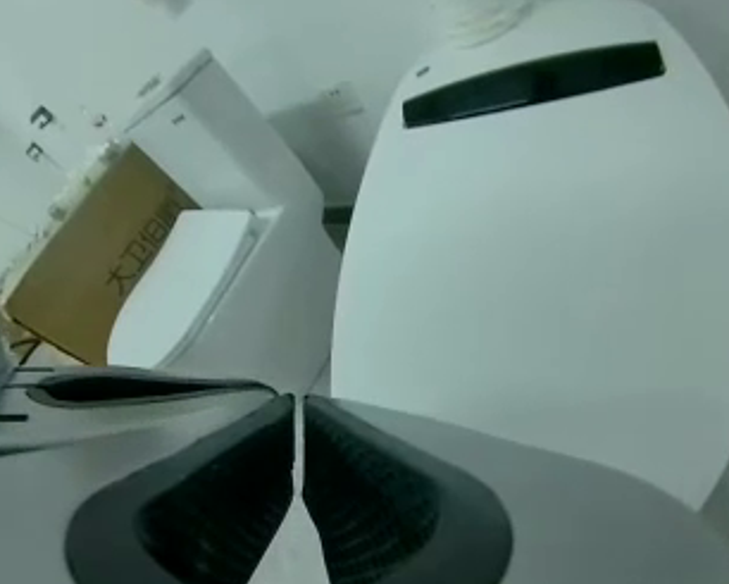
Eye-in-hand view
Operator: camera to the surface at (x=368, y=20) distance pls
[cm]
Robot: 52.8 centimeters
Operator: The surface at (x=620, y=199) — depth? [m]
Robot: 0.264 meters
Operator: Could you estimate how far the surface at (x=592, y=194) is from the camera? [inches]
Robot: 11.0 inches
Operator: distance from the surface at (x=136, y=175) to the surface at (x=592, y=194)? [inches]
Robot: 42.3 inches
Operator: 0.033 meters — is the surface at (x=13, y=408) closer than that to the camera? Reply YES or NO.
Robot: NO
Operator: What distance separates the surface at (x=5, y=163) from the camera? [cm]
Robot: 227.1 centimeters
